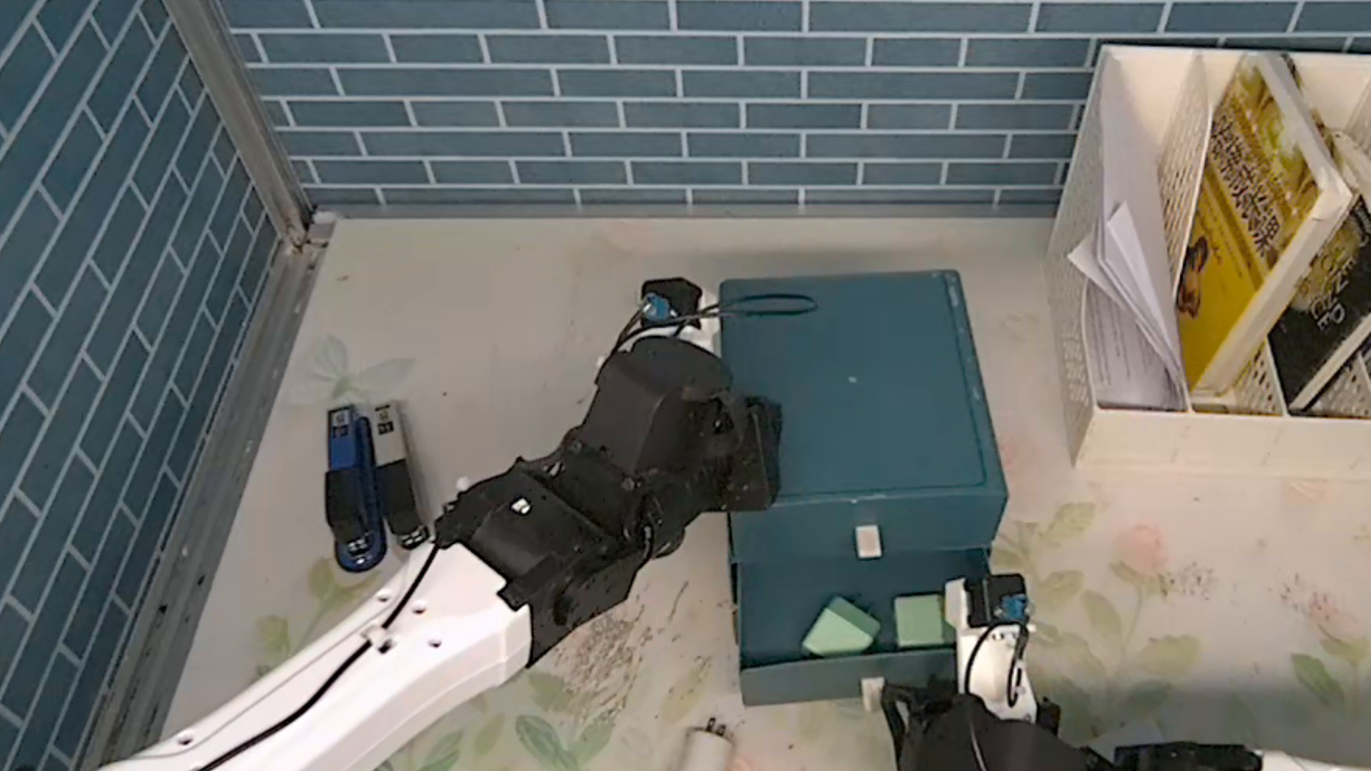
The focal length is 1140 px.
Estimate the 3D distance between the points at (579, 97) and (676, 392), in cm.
65.6
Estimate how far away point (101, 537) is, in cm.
93.5
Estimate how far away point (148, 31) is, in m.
1.014
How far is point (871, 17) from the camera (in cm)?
108.4
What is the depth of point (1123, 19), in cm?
108.9
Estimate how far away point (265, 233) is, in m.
1.236
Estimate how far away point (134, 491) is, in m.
0.976
